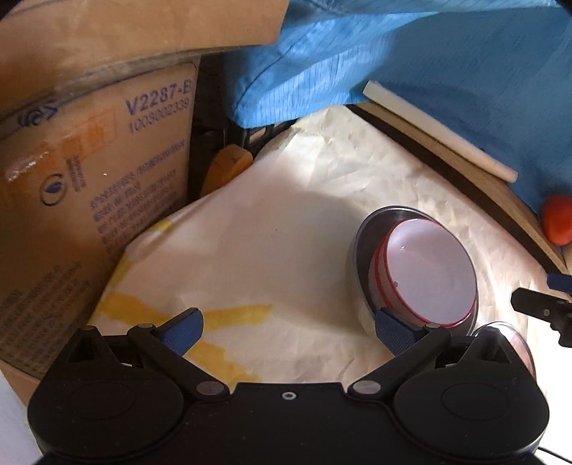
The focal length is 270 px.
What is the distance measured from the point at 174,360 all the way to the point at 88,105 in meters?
0.11

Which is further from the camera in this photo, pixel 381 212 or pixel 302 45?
pixel 381 212

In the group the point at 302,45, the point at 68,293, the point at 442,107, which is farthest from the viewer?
the point at 442,107

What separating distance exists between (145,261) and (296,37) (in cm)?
17.4

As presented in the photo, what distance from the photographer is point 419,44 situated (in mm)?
206

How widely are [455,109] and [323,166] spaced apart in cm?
19.9

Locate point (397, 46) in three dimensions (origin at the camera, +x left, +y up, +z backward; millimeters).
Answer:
(-117, 215, -213)

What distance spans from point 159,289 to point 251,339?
0.07 metres

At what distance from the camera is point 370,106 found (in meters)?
0.27

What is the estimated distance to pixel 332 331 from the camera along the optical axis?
0.632 feet

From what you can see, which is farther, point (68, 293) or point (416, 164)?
point (416, 164)

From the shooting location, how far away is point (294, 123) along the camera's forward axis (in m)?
0.31

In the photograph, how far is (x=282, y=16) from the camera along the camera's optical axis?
9.4cm

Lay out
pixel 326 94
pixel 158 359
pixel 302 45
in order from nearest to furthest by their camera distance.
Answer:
pixel 158 359 → pixel 302 45 → pixel 326 94

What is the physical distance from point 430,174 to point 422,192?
0.114ft

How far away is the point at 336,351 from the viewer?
0.607 ft

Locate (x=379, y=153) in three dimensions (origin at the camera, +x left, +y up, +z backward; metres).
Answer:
(-0.113, 0.115, -0.310)

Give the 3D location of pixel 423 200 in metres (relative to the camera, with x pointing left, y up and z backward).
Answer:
(-0.164, 0.054, -0.297)

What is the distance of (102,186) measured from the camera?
0.12 metres

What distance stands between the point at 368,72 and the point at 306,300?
24.7cm

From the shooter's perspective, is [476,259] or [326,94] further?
[476,259]

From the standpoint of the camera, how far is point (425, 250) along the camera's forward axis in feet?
0.62

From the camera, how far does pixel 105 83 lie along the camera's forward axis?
0.08 meters
